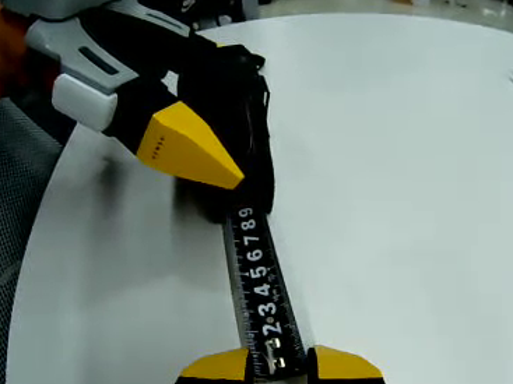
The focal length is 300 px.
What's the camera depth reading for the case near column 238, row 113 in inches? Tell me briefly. 5.8 in, roughly.
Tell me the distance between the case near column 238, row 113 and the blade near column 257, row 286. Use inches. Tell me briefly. roughly 3.4 in
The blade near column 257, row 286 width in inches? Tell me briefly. roughly 0.9 in
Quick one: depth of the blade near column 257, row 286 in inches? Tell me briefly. The depth is 4.9 in.
